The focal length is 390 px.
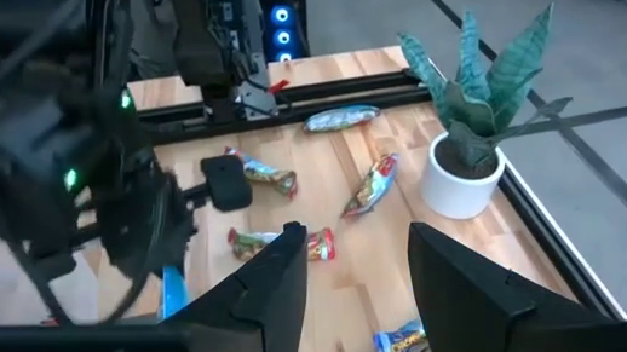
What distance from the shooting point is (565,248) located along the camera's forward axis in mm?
461

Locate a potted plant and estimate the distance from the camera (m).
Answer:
(469, 143), 0.425 m

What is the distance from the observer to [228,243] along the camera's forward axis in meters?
0.502

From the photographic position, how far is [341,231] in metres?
0.508

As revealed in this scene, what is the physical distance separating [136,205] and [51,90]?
0.095m

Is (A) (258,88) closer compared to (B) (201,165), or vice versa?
(B) (201,165)

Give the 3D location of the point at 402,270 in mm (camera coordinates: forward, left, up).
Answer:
(469, -107, -113)

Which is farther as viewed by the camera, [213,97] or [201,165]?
[213,97]

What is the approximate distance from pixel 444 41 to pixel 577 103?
2.811 feet

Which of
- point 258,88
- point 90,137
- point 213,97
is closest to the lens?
point 90,137

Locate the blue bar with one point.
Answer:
(171, 294)

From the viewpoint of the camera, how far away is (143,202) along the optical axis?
11.53 inches

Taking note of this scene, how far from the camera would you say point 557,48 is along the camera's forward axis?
2.344 metres

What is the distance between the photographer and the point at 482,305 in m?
0.065

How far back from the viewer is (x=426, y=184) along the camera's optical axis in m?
0.520

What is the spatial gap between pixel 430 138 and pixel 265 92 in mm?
283

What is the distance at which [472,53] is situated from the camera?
1.354 ft

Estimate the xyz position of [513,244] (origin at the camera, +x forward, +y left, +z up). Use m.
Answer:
(0.484, -0.252, -0.087)

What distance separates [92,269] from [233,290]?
19.53 inches
